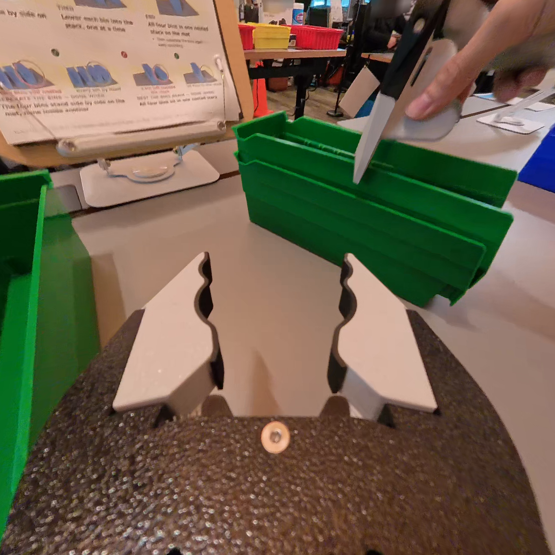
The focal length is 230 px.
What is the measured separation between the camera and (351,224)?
0.253m

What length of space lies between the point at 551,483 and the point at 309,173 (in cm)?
32.1

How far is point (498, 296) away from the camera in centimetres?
29.0

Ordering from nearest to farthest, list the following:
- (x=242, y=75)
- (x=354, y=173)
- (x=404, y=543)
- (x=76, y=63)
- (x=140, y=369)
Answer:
(x=404, y=543) → (x=140, y=369) → (x=354, y=173) → (x=76, y=63) → (x=242, y=75)

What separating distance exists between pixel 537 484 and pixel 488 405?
0.212 metres

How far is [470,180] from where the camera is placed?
0.799 feet

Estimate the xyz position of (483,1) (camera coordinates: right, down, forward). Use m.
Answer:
(0.135, -0.181, 0.152)

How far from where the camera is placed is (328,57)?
1.766 m

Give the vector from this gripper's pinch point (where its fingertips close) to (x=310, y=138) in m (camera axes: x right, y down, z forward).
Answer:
(0.045, -0.174, 0.164)

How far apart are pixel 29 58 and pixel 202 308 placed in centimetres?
36.9

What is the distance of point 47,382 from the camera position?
12.0cm

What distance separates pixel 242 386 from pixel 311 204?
203mm

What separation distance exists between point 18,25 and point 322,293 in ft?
1.393

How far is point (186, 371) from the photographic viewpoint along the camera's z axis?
67mm

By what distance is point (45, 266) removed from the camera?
16.1 cm

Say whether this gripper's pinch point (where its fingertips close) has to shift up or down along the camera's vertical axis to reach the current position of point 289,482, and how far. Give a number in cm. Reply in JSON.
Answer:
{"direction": "down", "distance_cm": 5.3}

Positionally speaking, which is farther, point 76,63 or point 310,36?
point 310,36

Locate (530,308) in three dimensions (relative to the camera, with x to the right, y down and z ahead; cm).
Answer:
(30.3, 3.8, 27.9)

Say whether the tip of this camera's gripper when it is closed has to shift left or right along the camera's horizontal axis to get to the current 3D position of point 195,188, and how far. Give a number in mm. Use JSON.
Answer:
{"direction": "left", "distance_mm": 151}

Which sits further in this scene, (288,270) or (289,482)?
(288,270)

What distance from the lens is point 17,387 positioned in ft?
0.643

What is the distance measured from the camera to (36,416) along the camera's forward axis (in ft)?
0.339

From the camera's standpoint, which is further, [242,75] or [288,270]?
[242,75]

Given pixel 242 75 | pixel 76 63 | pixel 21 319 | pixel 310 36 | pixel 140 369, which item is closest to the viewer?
pixel 140 369

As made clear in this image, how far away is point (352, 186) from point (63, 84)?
0.344 m

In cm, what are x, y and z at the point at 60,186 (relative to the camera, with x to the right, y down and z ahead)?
(-37.9, -16.0, 40.8)

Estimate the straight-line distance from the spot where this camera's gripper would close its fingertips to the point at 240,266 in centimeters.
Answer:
15.7
